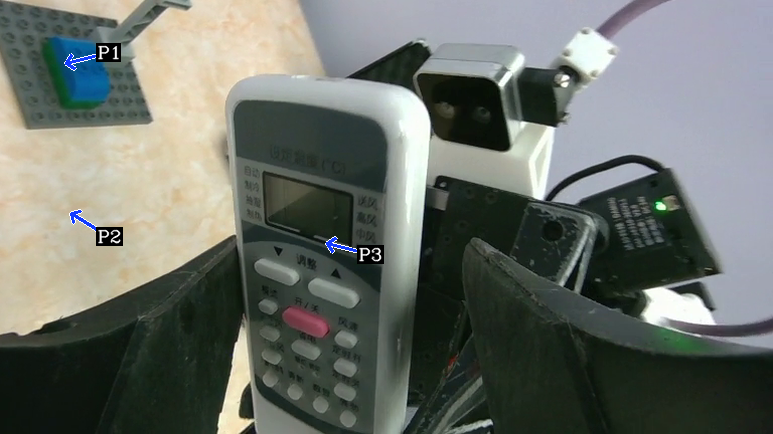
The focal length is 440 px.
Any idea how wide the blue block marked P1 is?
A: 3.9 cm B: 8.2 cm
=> A
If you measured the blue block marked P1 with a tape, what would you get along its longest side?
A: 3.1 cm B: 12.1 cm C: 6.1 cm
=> C
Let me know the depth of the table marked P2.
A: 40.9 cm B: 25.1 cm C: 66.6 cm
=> A
